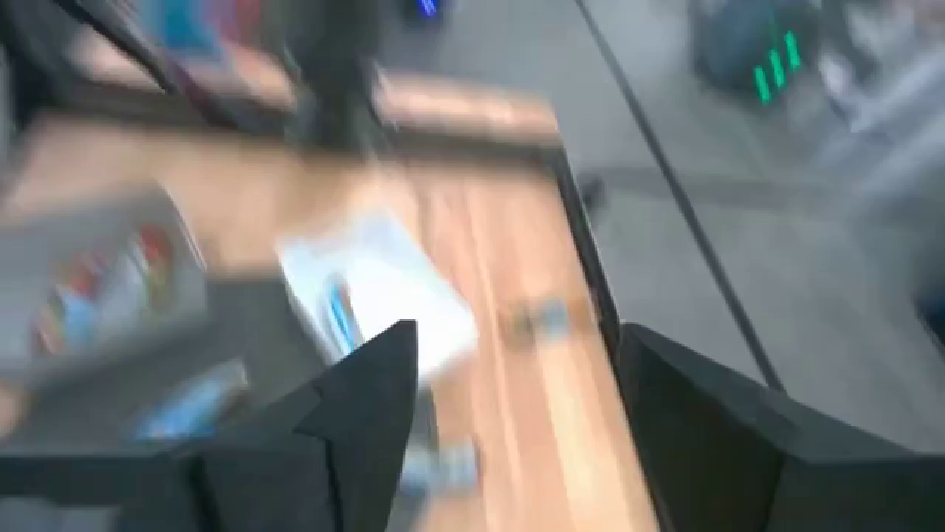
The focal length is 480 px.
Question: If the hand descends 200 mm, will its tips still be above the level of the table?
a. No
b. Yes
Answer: b.

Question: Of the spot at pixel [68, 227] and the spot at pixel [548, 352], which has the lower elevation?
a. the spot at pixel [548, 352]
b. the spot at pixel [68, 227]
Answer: a.

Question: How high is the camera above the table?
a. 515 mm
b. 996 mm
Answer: a.

